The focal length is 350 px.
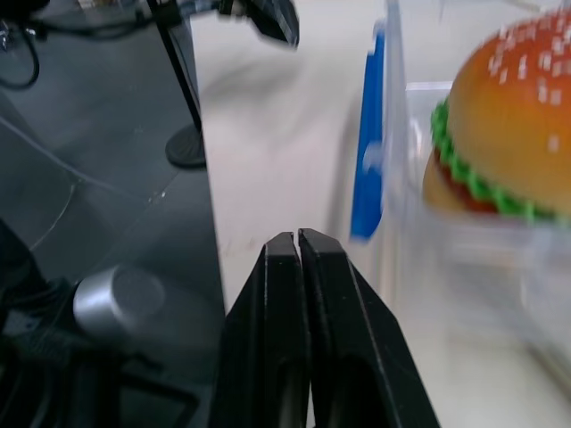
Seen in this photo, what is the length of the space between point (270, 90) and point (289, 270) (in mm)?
300

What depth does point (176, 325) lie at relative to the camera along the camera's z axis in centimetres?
39.9

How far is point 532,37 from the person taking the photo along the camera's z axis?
0.136 meters

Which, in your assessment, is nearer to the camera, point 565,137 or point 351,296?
point 351,296

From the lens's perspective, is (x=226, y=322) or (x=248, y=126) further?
(x=248, y=126)

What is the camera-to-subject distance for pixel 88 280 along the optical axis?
37.9 centimetres

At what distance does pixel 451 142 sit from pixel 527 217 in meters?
0.044

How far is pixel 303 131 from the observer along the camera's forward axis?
11.50 inches

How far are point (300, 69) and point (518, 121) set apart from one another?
0.266 metres

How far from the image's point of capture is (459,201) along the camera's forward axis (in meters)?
0.156

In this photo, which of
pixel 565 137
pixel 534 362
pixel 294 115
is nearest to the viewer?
pixel 565 137

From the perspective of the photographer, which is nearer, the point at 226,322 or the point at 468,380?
the point at 226,322

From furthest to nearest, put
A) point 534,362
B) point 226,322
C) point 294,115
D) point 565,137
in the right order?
point 294,115, point 534,362, point 565,137, point 226,322

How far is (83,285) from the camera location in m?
0.374

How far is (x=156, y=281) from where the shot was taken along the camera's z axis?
413 mm

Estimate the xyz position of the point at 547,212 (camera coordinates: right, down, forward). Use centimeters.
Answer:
(9.7, 0.0, 12.7)

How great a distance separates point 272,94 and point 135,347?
29.2 cm

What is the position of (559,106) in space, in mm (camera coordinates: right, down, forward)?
(92, -35, 115)

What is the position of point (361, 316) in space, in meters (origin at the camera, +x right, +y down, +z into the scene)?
(0.015, 0.018, 0.063)

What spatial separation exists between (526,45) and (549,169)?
0.053 m

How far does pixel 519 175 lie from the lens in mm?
125

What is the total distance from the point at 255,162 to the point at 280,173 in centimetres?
2.6

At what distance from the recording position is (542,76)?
0.122 m
